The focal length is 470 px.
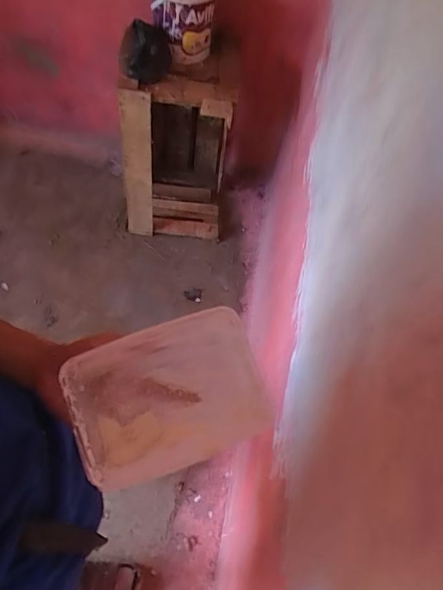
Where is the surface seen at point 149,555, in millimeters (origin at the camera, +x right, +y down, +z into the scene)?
(-180, 654, 1180)

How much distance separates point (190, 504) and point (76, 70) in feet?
4.863

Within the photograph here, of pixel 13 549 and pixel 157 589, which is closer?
pixel 13 549

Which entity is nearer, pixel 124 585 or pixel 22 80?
pixel 124 585

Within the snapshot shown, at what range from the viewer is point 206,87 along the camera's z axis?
133.5 centimetres

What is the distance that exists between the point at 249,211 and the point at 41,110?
0.900 m

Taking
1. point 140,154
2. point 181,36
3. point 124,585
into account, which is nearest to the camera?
point 124,585

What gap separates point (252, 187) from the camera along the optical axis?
188.1cm

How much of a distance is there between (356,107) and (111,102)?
113.4cm

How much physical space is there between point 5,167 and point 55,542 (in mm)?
1738

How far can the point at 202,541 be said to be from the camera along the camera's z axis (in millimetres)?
1211

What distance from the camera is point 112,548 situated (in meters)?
1.176

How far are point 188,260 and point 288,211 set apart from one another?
431 mm

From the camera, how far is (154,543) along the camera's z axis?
1.202 m

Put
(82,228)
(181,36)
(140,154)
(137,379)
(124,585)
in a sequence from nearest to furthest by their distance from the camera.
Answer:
(137,379), (124,585), (181,36), (140,154), (82,228)

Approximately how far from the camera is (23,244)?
5.546 ft

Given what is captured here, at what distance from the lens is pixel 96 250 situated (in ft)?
5.571

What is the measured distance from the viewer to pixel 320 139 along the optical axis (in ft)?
3.302

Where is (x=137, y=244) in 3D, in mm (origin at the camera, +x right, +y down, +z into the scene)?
(-305, -185, 1710)

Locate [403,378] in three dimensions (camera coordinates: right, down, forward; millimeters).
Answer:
(135, 62, 349)

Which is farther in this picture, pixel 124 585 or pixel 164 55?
pixel 164 55

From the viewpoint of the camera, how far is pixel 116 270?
1667 mm

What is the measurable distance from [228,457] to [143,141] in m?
0.961
